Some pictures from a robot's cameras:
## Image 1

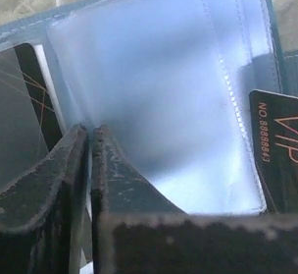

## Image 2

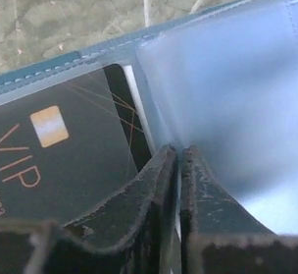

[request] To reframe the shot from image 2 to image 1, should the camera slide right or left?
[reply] right
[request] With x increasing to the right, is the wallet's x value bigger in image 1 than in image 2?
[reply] no
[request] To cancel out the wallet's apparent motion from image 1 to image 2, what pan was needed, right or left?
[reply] right
